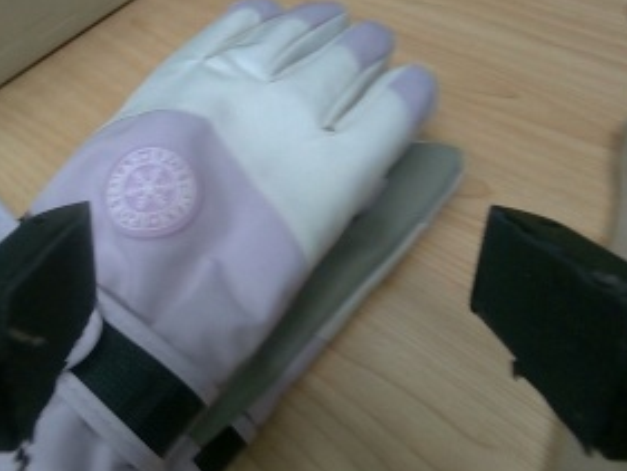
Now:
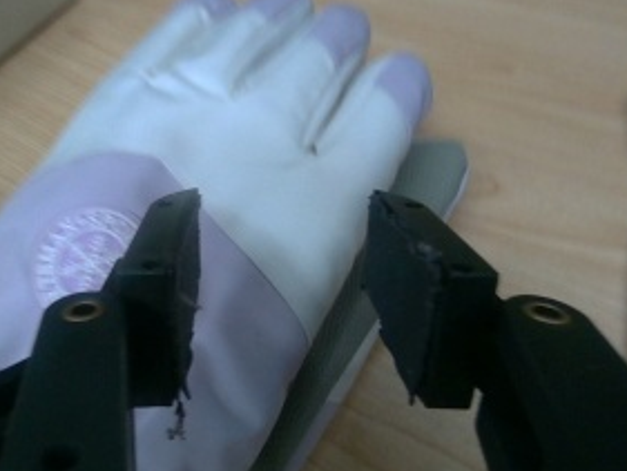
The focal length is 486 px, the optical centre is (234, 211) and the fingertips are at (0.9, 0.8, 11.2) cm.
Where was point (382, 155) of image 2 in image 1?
[385, 140]
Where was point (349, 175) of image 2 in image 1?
[356, 152]
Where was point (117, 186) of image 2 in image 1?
[175, 135]
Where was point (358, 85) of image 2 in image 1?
[375, 86]
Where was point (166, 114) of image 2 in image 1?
[216, 88]
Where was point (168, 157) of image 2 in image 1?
[215, 119]
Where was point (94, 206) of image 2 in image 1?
[157, 147]
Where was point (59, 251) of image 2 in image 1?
[126, 176]
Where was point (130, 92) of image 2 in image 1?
[190, 68]
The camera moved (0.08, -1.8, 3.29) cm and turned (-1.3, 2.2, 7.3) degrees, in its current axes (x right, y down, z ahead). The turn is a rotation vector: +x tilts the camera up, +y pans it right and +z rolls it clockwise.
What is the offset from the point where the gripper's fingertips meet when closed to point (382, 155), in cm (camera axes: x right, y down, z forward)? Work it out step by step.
Match in image 1: (385, 140)
Lens distortion: small
Corrected for the turn = (385, 140) rotated by (1.3, -2.2, -7.3) degrees = (355, 112)
Shift in y = 112 - 155 = -43 px
Pixels from centre = 112 - 211 = -99 px
Depth = (focal length * move down - pixels from centre * move ahead) / shift = (486 * (-1.8) - (-99) * 3.29) / (-43) = (-874.8 - (-325.71)) / (-43) = -549.09 / (-43) = 12.8 cm
Right of the camera = (x - centre x) * depth / focal length = (382 - 234) * 12.8 / 486 = 3.9 cm
Down from the camera = (y - centre y) * depth / focal length = (155 - 211) * 12.8 / 486 = -1.5 cm
From the fingertips = (right, down, depth) - fingertips = (3.9, -1.5, 12.8) - (0.9, 0.8, 11.2) = (3.0, -2.3, 1.6) cm
Between the fingers? no
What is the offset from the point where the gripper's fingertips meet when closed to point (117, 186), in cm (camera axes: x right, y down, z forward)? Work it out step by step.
Match in image 1: (175, 135)
Lens distortion: small
Corrected for the turn = (175, 135) rotated by (1.3, -2.2, -7.3) degrees = (146, 133)
Shift in y = 133 - 186 = -53 px
Pixels from centre = 133 - 211 = -78 px
Depth = (focal length * move down - pixels from centre * move ahead) / shift = (486 * (-1.8) - (-78) * 3.29) / (-53) = (-874.8 - (-256.62)) / (-53) = -618.18 / (-53) = 11.7 cm
Right of the camera = (x - centre x) * depth / focal length = (117 - 234) * 11.7 / 486 = -2.8 cm
Down from the camera = (y - centre y) * depth / focal length = (186 - 211) * 11.7 / 486 = -0.6 cm
From the fingertips = (right, down, depth) - fingertips = (-2.8, -0.6, 11.7) - (0.9, 0.8, 11.2) = (-3.7, -1.4, 0.5) cm
Between the fingers? maybe
